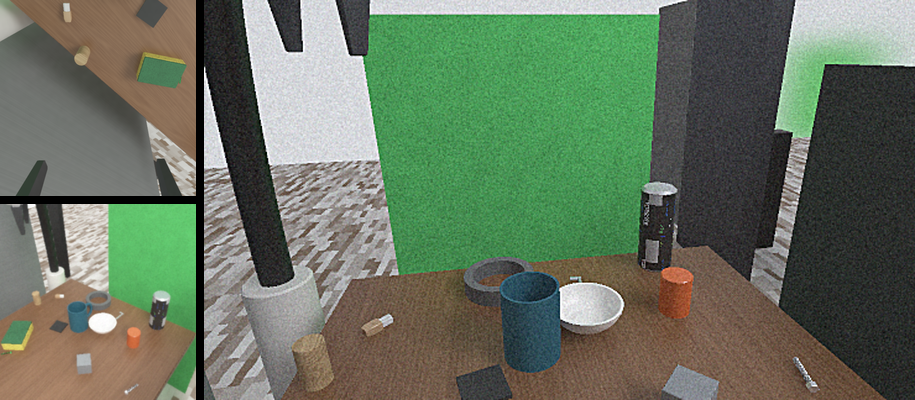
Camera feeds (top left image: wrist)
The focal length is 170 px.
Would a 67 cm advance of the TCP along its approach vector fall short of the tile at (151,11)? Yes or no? no
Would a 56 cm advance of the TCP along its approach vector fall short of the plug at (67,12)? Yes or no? no
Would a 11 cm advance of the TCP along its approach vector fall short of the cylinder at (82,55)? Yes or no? yes
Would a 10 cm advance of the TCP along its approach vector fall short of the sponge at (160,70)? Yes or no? yes
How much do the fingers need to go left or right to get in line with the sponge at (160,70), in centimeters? 12.6 cm right, more or less.
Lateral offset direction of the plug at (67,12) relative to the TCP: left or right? Left, as far as I can tell.
